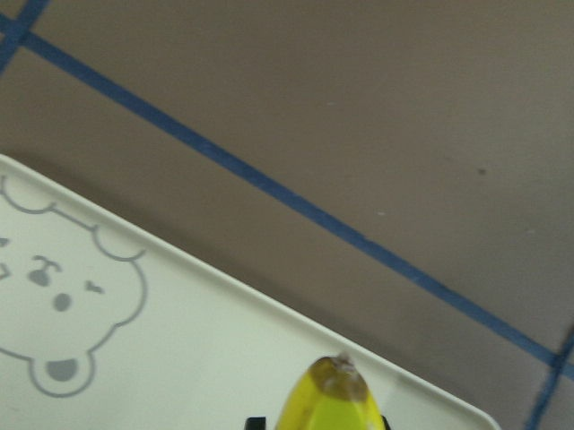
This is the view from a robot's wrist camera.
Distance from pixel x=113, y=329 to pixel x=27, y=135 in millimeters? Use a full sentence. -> Taking depth into account, pixel x=27, y=135 and pixel x=113, y=329 are 121 mm apart.
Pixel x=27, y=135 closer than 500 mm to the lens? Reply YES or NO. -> YES
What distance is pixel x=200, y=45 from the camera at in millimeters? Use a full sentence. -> The depth of pixel x=200, y=45 is 254 mm.
